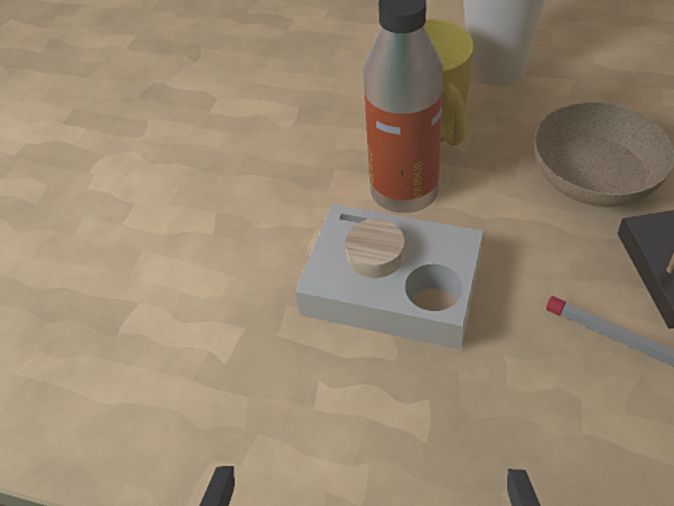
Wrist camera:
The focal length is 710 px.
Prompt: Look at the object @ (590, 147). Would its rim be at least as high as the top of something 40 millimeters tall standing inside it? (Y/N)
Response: N

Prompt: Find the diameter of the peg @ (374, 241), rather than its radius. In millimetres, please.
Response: 40

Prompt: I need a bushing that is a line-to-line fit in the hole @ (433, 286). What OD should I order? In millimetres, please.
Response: 38

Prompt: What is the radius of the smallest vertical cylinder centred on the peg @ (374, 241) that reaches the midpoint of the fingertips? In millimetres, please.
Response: 233

